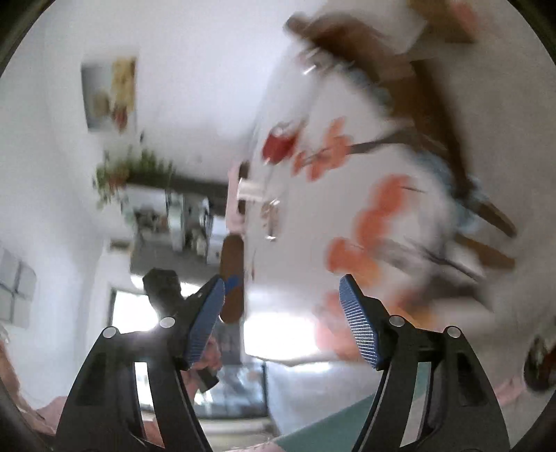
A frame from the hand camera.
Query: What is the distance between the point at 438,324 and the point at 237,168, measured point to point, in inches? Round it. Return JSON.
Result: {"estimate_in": 50}
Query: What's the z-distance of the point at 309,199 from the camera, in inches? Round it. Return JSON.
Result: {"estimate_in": 16}
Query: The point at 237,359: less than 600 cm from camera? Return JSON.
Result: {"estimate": true}
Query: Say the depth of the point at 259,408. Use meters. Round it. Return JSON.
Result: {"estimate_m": 2.25}
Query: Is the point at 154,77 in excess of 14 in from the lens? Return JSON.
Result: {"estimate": true}
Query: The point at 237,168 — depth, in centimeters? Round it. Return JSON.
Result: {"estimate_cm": 125}
